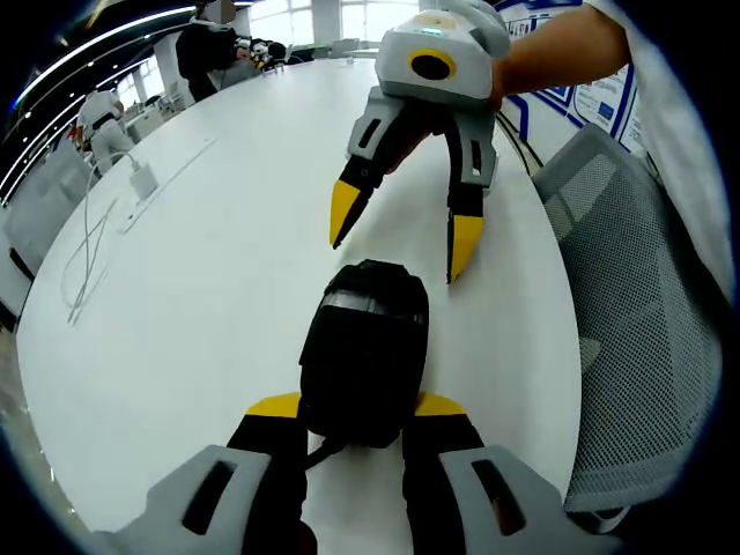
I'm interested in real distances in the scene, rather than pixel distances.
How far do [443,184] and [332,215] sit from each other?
16.2 centimetres

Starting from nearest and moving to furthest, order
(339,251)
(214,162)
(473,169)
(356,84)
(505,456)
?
(505,456)
(473,169)
(339,251)
(214,162)
(356,84)

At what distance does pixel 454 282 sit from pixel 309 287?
0.12 metres

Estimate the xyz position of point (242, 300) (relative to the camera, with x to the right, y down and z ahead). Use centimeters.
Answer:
(-9.9, 1.5, 18.1)

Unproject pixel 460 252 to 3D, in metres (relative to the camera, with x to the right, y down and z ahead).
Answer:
(0.069, -0.021, 0.164)

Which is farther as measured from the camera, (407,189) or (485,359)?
(407,189)

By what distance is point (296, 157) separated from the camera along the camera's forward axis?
0.30 meters

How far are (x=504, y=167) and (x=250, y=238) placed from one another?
367 millimetres

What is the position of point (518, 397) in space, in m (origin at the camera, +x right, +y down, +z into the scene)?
(0.113, 0.084, 0.138)

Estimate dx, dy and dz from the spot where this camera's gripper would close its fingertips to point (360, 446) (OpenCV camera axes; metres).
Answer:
(-0.006, 0.043, 0.010)

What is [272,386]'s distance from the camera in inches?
5.74

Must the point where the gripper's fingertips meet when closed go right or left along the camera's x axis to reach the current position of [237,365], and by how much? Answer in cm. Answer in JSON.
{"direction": "left", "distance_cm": 9.4}

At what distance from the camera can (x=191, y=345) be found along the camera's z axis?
0.16m

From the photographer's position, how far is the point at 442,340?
16.5cm

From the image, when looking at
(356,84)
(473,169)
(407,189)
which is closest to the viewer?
(473,169)

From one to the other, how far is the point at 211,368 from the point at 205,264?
10.4 centimetres

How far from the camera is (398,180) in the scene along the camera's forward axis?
0.27 m

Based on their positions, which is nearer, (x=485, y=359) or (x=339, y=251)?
(x=485, y=359)

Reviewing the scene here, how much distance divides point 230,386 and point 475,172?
0.23 metres

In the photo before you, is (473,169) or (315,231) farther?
(315,231)

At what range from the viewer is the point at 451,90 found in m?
0.11

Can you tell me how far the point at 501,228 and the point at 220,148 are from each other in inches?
18.36

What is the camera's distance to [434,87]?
4.36 inches

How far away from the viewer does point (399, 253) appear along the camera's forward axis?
206 millimetres

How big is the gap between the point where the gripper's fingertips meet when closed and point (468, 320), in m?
0.10

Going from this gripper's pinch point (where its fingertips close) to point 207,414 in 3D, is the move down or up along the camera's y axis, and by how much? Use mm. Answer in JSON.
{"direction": "down", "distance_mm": 36}

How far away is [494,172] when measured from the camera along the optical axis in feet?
0.48
